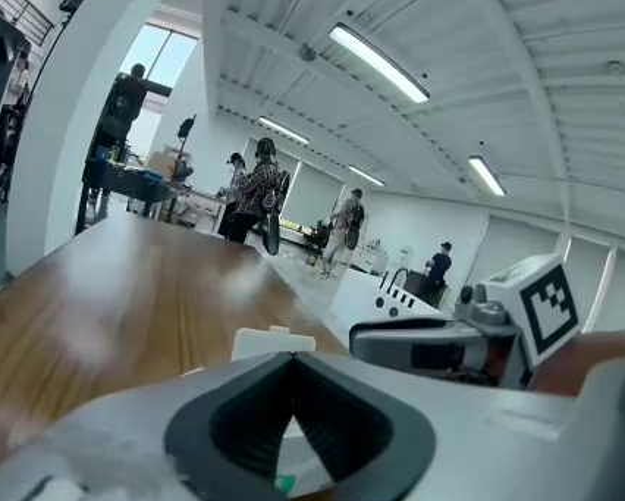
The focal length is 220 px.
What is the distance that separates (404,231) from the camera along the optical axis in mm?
5008

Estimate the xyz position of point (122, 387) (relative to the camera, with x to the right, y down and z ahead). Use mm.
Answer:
(-190, 147, 161)

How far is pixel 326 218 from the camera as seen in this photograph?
5034 millimetres

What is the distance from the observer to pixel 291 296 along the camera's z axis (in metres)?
0.617

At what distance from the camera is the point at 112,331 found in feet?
0.702

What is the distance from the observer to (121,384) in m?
0.162

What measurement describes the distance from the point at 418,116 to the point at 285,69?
2015mm

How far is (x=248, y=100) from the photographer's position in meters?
3.482

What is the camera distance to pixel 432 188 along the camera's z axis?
180.52 inches

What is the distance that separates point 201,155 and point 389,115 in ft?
14.460

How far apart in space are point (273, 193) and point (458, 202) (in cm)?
426.9

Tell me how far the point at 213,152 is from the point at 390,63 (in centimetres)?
464.6

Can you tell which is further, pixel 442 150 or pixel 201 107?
pixel 201 107

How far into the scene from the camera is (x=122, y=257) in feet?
1.268

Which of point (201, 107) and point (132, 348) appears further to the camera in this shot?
point (201, 107)

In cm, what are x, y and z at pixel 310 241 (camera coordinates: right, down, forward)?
(-4.4, -19.1, 486.1)

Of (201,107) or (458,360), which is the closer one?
(458,360)

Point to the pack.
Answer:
(282, 481)
